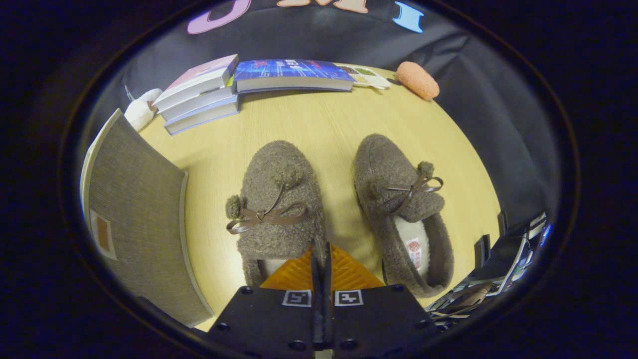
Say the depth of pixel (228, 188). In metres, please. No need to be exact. Pixel (228, 188) sits about 0.19 metres away.
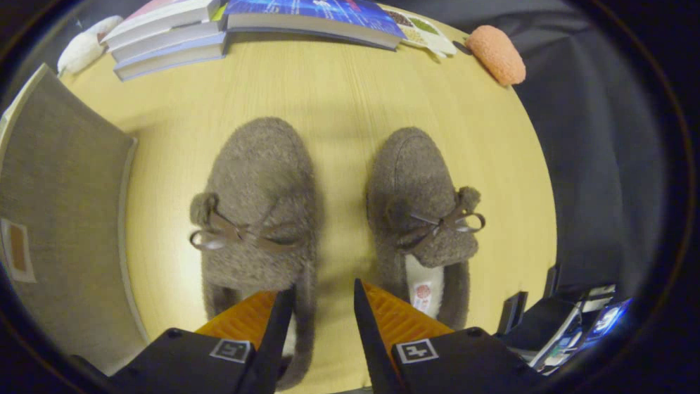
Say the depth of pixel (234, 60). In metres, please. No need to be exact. Pixel (234, 60) sits about 0.22 metres away.
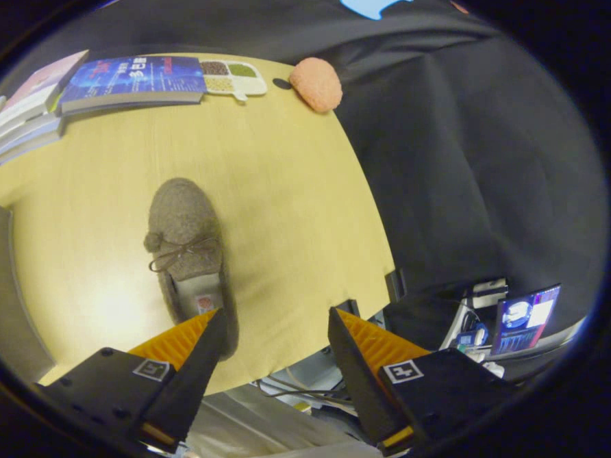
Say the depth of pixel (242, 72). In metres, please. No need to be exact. Pixel (242, 72) sits about 0.40 metres away.
